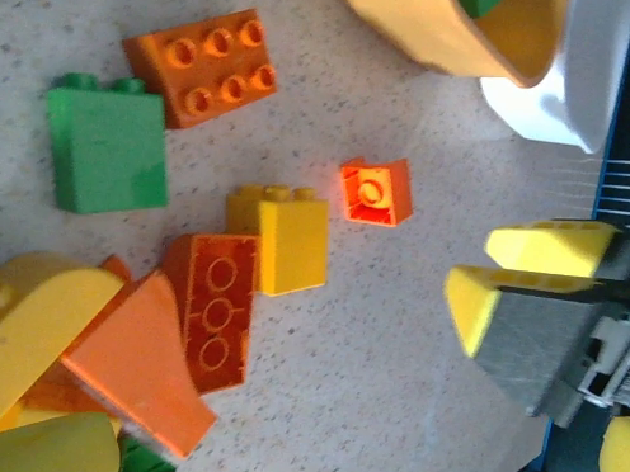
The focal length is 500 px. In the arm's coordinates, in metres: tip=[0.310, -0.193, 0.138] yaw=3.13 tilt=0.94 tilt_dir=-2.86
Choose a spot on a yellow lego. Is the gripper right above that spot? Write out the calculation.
Yellow lego: at (22, 311)
Where the gripper would land: (112, 326)
Offset right in the image ≈ -0.023 m
Offset up in the image ≈ 0.011 m
Image right, in the arm's axes = (cos(yaw), sin(yaw)) = (cos(3.13), sin(3.13)) = (-1.000, 0.012)
Image up, in the arm's axes = (-sin(yaw), cos(yaw)) = (-0.012, -1.000)
Move = offset right × image right + offset up × image up = -0.023 × (-1.000, 0.012) + 0.011 × (-0.012, -1.000) = (0.023, -0.011) m
Target = tip + move = (0.310, -0.193) + (0.023, -0.011) = (0.333, -0.204) m
Distance to move = √(0.023² + (-0.011)²) = 0.025 m
Lined up (within 0.02 m)? 0.025 ≥ 0.02, so no
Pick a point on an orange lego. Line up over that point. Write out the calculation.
Orange lego: at (207, 66)
Where the gripper would land: (112, 326)
Offset right in the image ≈ 0.048 m
Offset up in the image ≈ 0.081 m
Image right, in the arm's axes = (cos(yaw), sin(yaw)) = (cos(3.13), sin(3.13)) = (-1.000, 0.012)
Image up, in the arm's axes = (-sin(yaw), cos(yaw)) = (-0.012, -1.000)
Move = offset right × image right + offset up × image up = 0.048 × (-1.000, 0.012) + 0.081 × (-0.012, -1.000) = (-0.049, -0.080) m
Target = tip + move = (0.310, -0.193) + (-0.049, -0.080) = (0.261, -0.273) m
Distance to move = √((-0.049)² + (-0.080)²) = 0.094 m
Already lined up (within 0.02 m)? 0.094 ≥ 0.02, so no
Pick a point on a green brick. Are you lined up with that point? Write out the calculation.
Green brick: at (106, 130)
Where the gripper would land: (112, 326)
Offset right in the image ≈ 0.012 m
Offset up in the image ≈ 0.058 m
Image right, in the arm's axes = (cos(yaw), sin(yaw)) = (cos(3.13), sin(3.13)) = (-1.000, 0.012)
Image up, in the arm's axes = (-sin(yaw), cos(yaw)) = (-0.012, -1.000)
Move = offset right × image right + offset up × image up = 0.012 × (-1.000, 0.012) + 0.058 × (-0.012, -1.000) = (-0.013, -0.058) m
Target = tip + move = (0.310, -0.193) + (-0.013, -0.058) = (0.297, -0.251) m
Distance to move = √((-0.013)² + (-0.058)²) = 0.059 m
Lined up (within 0.02 m)? 0.059 ≥ 0.02, so no
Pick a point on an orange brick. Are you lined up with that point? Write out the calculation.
Orange brick: at (211, 269)
Where the gripper would land: (112, 326)
Offset right in the image ≈ 0.044 m
Offset up in the image ≈ 0.008 m
Image right, in the arm's axes = (cos(yaw), sin(yaw)) = (cos(3.13), sin(3.13)) = (-1.000, 0.012)
Image up, in the arm's axes = (-sin(yaw), cos(yaw)) = (-0.012, -1.000)
Move = offset right × image right + offset up × image up = 0.044 × (-1.000, 0.012) + 0.008 × (-0.012, -1.000) = (-0.044, -0.007) m
Target = tip + move = (0.310, -0.193) + (-0.044, -0.007) = (0.266, -0.200) m
Distance to move = √((-0.044)² + (-0.007)²) = 0.045 m
Lined up (within 0.02 m)? 0.045 ≥ 0.02, so no
